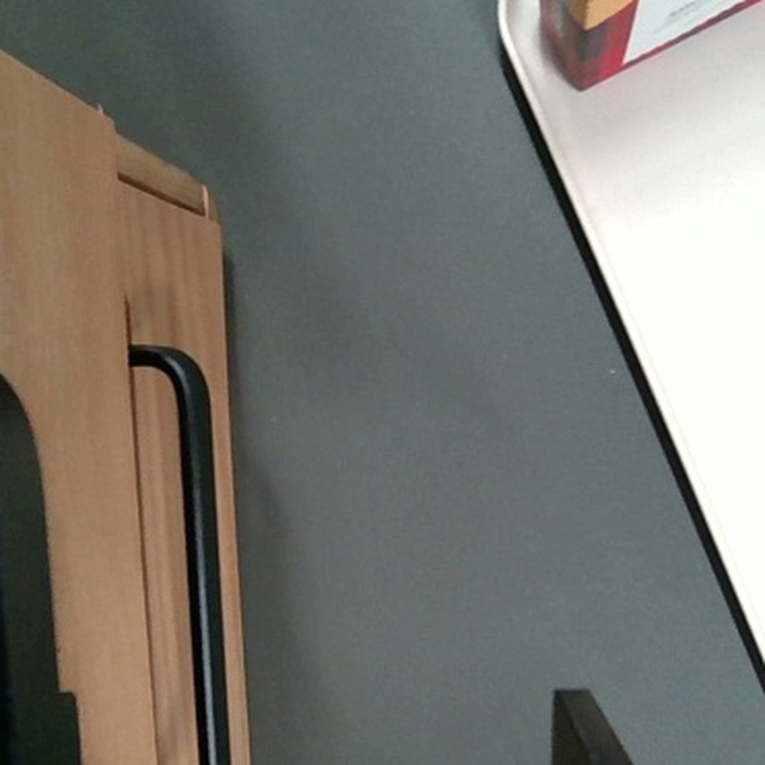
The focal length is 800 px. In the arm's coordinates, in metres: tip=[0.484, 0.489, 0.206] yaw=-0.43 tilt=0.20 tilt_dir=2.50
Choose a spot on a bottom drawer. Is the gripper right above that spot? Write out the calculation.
Bottom drawer: pixel (176, 267)
Where the gripper would land: (435, 503)
Error right in the image ≈ -0.094 m
Error up in the image ≈ 0.105 m
Image right, in the arm's axes = (cos(yaw), sin(yaw)) = (cos(-0.43), sin(-0.43)) = (0.909, -0.417)
Image up, in the arm's axes = (-sin(yaw), cos(yaw)) = (0.417, 0.909)
Move = error right × image right + error up × image up = -0.094 × (0.909, -0.417) + 0.105 × (0.417, 0.909) = (-0.042, 0.135) m
New position = tip + move = (0.484, 0.489) + (-0.042, 0.135) = (0.442, 0.624) m
Distance to move = √((-0.042)² + 0.135²) = 0.141 m
Lined up (within 0.02 m)? 0.141 ≥ 0.02, so no
